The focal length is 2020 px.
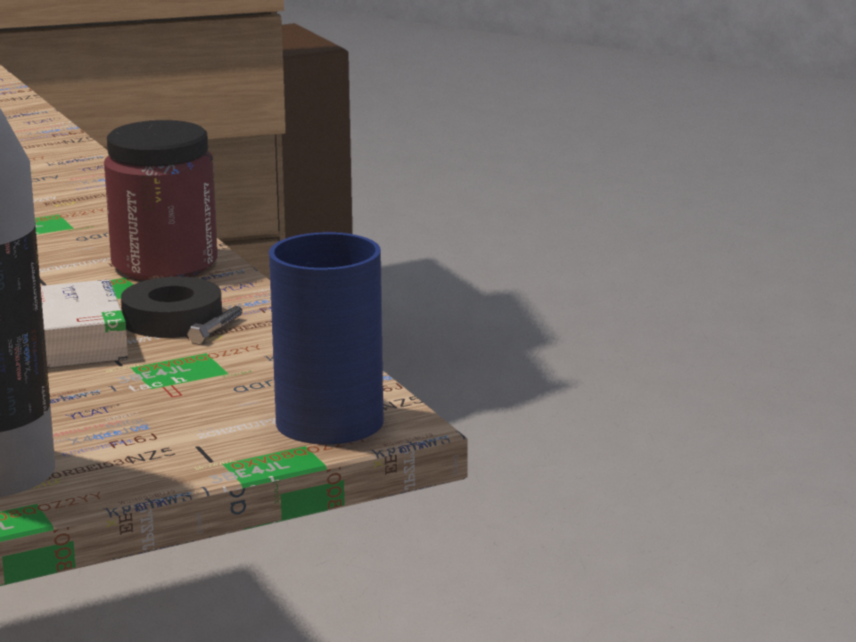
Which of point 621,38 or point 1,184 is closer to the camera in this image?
point 1,184

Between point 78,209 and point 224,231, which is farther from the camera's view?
point 224,231

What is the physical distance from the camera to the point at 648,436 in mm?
2860

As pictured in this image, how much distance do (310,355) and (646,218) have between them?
261.4 cm

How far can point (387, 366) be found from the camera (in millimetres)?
3107

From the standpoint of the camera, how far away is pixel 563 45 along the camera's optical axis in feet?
16.428

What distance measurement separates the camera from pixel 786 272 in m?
3.480

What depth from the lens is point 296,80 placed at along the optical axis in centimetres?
290.3

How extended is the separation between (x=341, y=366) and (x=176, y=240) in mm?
311

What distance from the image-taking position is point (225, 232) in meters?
2.659

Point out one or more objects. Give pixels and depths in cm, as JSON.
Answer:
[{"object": "bolt", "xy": [219, 321], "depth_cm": 138.3}]

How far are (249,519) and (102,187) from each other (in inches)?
23.20

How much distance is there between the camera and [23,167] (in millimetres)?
1112

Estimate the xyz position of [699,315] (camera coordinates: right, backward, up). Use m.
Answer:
(0.442, -3.296, 0.009)

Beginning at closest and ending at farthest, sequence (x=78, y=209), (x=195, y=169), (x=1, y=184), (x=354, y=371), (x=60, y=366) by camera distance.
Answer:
(x=1, y=184)
(x=354, y=371)
(x=60, y=366)
(x=195, y=169)
(x=78, y=209)

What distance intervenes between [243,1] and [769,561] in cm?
94.4

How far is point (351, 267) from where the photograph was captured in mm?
1180

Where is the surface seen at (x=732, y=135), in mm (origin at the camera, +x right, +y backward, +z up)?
(640, -4255, 389)
